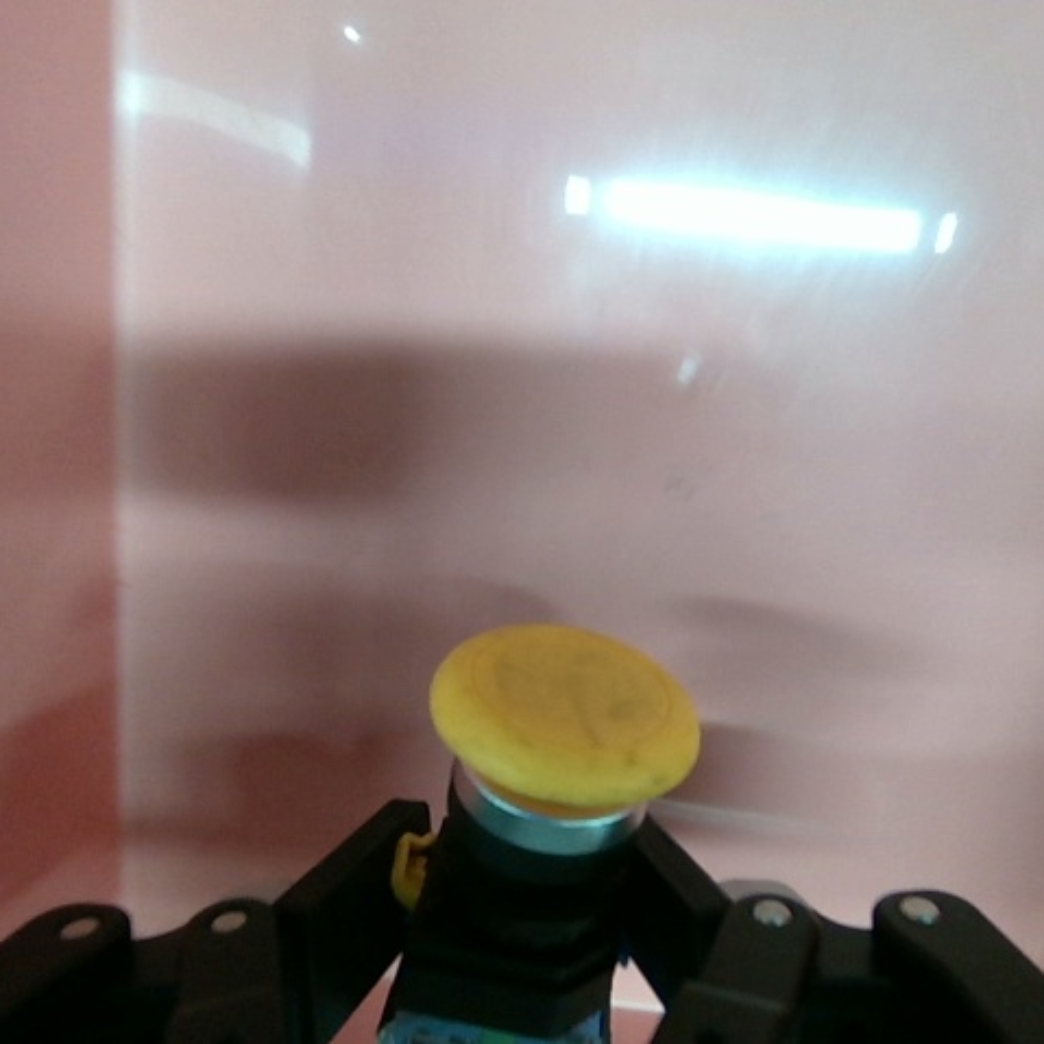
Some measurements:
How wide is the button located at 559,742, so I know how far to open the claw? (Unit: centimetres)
4.0 centimetres wide.
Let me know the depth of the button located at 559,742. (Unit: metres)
The camera is 0.115 metres from the button located at 559,742.
